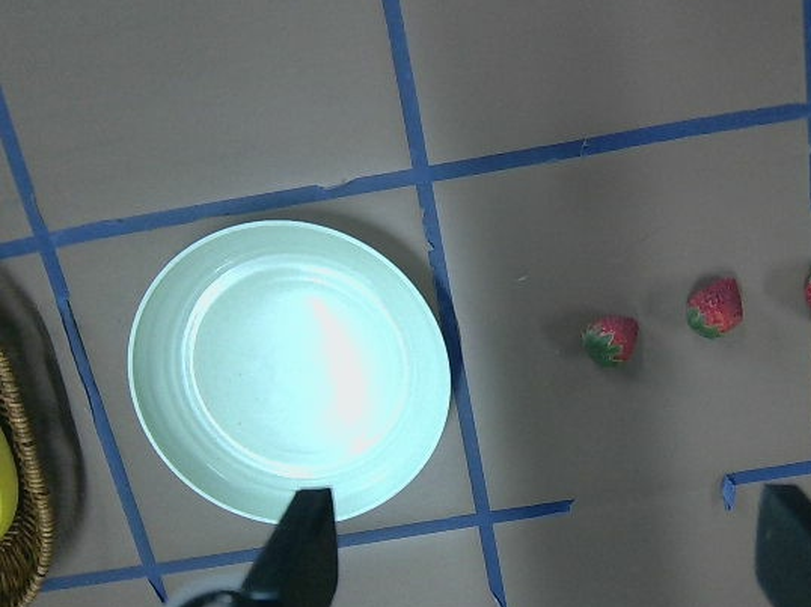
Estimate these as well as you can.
1. Check which is nearer my gripper tips — the red strawberry at 608,336 or the pale mint plate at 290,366. Use a full sentence.
The fingertips lie closer to one of the red strawberry at 608,336 and the pale mint plate: the red strawberry.
